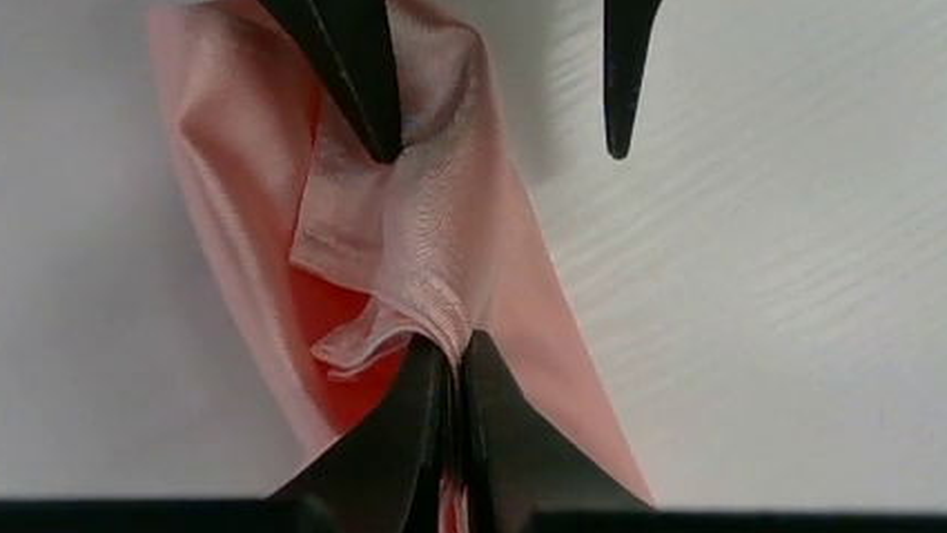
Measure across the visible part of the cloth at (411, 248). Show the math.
Physical size ≈ 6.9 cm
Opposite edges: (235, 314), (530, 205)
Apparent size = √((530 − 235)² + (314 − 205)²) = 314 px
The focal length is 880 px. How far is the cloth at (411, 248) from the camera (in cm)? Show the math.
Depth = focal length × physical size ÷ apparent size = 880 × 6.9 ÷ 314 = 19.3 cm
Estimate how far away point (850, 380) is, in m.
0.226
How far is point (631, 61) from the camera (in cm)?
15.0
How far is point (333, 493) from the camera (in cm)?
8.3
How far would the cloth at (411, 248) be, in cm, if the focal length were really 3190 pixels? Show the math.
Depth = focal length × physical size ÷ apparent size = 3190 × 6.9 ÷ 314 = 70.1 cm
